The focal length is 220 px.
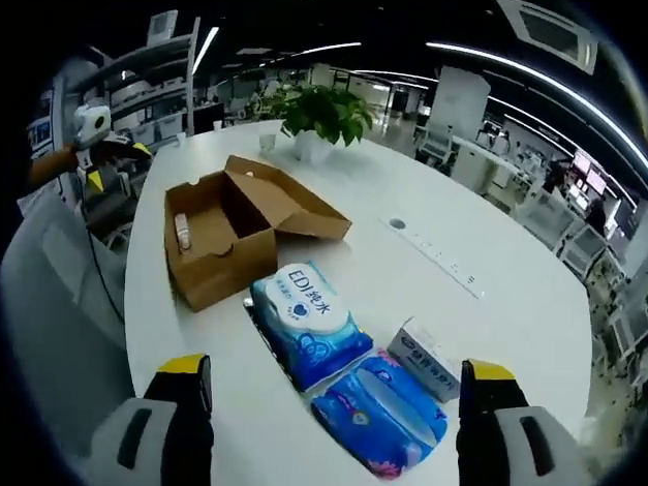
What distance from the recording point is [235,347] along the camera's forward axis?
0.245 m

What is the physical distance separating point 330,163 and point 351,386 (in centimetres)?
73.8

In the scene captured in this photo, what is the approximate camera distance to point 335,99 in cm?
60.0

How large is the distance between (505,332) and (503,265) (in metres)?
0.224

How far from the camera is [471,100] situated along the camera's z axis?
3386 millimetres

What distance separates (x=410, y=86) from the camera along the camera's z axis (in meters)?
4.445

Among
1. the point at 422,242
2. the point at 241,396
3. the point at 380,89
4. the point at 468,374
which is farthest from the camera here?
the point at 380,89

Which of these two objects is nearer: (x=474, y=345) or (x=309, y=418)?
(x=309, y=418)

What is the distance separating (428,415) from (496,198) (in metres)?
4.390

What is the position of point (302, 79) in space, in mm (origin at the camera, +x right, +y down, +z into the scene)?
(-708, -4797, 5038)

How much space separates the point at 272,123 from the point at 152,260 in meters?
1.552

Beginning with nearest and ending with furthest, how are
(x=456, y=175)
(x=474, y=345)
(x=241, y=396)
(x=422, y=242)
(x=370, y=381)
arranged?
1. (x=370, y=381)
2. (x=241, y=396)
3. (x=474, y=345)
4. (x=422, y=242)
5. (x=456, y=175)

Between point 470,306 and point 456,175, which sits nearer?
point 470,306

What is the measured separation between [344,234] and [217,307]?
257 mm

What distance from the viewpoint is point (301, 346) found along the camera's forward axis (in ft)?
0.653

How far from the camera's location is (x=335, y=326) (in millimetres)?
211

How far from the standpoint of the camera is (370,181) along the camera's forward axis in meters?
0.680

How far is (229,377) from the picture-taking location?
212mm

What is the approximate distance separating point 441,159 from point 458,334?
10.408 ft

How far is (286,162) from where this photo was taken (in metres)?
0.756

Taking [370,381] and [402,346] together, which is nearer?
[370,381]

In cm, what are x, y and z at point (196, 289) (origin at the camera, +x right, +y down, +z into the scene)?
(-17.4, 5.9, 25.7)

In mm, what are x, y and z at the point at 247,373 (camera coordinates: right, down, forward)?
(-96, 156, 220)
